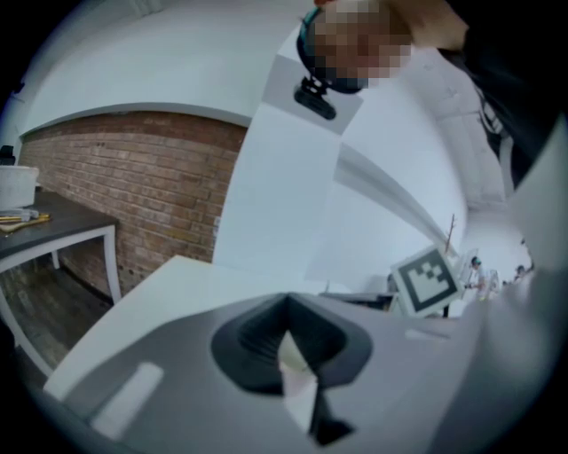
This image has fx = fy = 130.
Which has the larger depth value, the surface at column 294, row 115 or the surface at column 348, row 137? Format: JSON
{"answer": "surface at column 348, row 137"}
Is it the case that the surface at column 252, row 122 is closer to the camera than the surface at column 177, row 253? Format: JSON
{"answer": true}
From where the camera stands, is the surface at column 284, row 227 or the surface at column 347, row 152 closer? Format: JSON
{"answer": "surface at column 284, row 227"}
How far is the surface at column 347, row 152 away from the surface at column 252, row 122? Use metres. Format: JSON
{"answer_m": 0.517}
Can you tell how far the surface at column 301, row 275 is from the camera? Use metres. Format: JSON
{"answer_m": 0.588}
